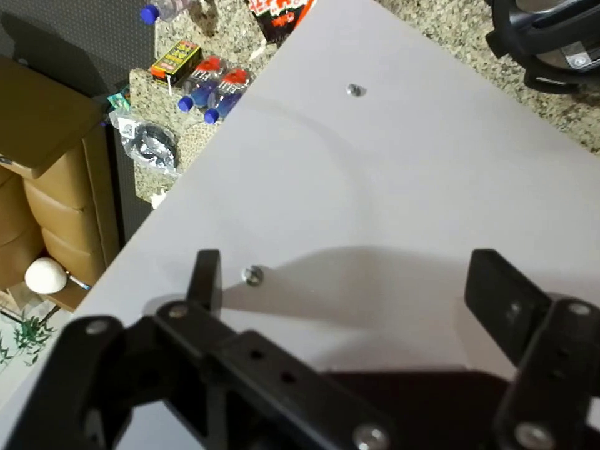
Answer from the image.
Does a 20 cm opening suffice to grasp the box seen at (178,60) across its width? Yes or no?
yes

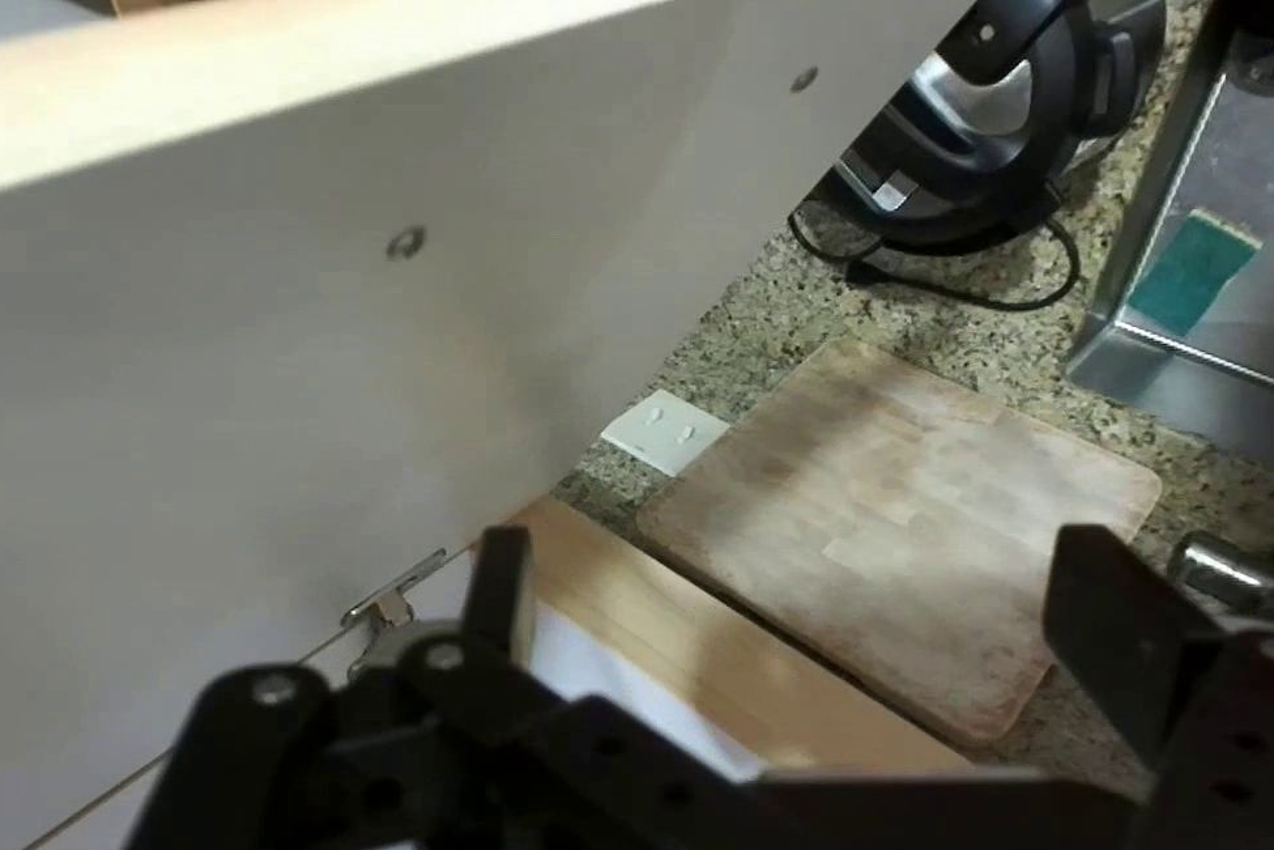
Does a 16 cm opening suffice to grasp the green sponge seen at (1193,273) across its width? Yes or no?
yes

